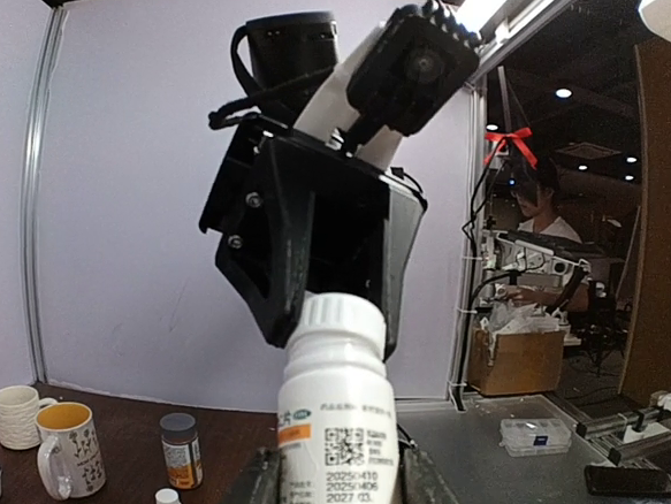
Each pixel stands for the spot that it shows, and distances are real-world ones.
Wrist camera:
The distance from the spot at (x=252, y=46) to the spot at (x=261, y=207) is 0.118 m.
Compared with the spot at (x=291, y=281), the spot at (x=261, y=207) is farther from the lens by 0.037 m.
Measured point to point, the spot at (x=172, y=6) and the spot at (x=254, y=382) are 0.894 m apart.
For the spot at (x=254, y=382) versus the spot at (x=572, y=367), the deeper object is the spot at (x=572, y=367).
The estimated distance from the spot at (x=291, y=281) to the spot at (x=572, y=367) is 3.792 m.
